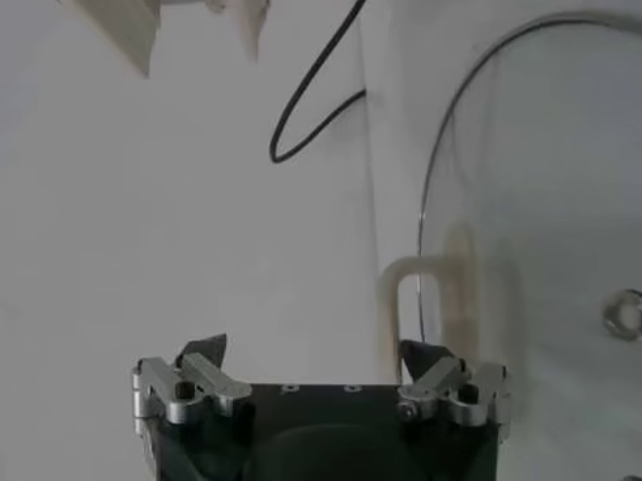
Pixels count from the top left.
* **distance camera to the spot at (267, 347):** 0.52 metres.
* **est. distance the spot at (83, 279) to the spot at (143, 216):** 0.11 metres.
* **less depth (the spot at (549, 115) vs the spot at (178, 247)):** The spot at (549, 115).
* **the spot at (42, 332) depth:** 0.50 metres.
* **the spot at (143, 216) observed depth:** 0.51 metres.
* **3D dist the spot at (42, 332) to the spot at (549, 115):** 0.57 metres.
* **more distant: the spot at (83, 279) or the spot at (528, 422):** The spot at (83, 279).
